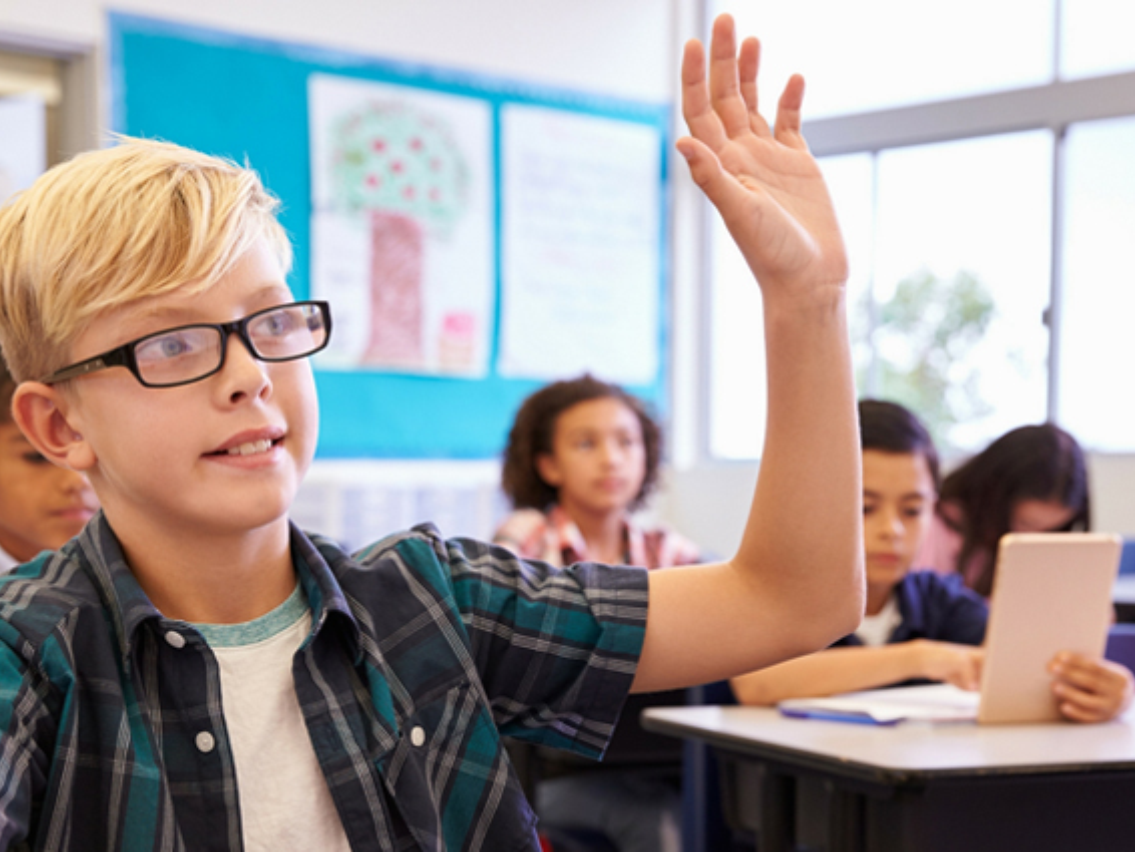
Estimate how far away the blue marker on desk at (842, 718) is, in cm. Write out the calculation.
Endpoints: (778, 710), (905, 720)
True size ≈ 17.7 cm
Apparent size = √((905 - 778)² + (720 - 710)²) = 127 px
Focal length ≈ 1400 px
Depth = focal length × true size / apparent size = 1400 × 17.7 / 127 = 195.1 cm
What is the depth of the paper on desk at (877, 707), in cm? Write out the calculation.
Endpoints: (779, 710), (978, 701)
True size ≈ 28.5 cm
Apparent size = √((978 - 779)² + (710 - 701)²) = 199 px
Depth = focal length × true size / apparent size = 1400 × 28.5 / 199 = 200.5 cm
